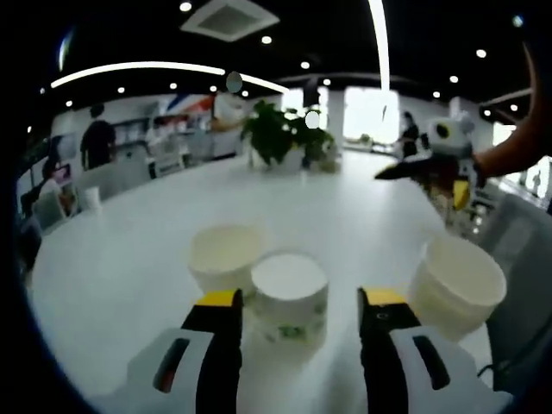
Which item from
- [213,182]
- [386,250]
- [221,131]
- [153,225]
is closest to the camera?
[386,250]

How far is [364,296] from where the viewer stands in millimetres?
87

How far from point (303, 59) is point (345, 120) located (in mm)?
2145

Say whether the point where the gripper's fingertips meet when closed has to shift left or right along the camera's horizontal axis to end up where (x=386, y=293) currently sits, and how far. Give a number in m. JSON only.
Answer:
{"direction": "right", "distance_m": 0.053}

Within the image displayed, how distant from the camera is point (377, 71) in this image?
3.127 meters

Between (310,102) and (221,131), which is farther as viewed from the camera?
(310,102)

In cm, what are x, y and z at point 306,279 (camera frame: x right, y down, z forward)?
(0.8, 4.3, 11.1)

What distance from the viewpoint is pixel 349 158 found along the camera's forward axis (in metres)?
1.262

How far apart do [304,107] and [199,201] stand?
2.074 metres

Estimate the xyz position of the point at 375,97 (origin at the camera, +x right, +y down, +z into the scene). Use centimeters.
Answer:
(222.4, -313.9, 395.6)

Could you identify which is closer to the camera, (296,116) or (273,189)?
(273,189)

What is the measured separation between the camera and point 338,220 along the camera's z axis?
14.41 inches

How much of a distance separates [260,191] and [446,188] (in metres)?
0.469

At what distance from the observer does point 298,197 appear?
1.598 ft

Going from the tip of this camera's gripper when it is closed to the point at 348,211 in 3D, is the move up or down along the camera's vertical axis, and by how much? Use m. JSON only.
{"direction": "up", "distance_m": 0.051}

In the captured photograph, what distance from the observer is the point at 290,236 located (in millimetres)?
311

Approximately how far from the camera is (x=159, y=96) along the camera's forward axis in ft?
10.255

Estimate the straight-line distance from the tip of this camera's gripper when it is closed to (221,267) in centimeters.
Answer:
5.0

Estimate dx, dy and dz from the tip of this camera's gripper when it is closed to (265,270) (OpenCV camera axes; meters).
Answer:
(-0.017, -0.011, -0.006)

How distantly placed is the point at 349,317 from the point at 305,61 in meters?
4.838

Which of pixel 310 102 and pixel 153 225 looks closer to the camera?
pixel 153 225

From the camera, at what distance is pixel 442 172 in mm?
246

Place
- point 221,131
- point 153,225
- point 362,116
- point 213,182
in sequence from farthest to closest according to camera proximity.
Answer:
1. point 362,116
2. point 221,131
3. point 213,182
4. point 153,225

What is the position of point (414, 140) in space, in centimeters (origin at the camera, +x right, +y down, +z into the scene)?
(211.4, -126.1, 255.4)

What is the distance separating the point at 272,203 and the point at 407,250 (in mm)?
318

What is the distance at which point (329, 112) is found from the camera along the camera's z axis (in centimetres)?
478.6

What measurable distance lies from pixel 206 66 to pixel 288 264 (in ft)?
13.797
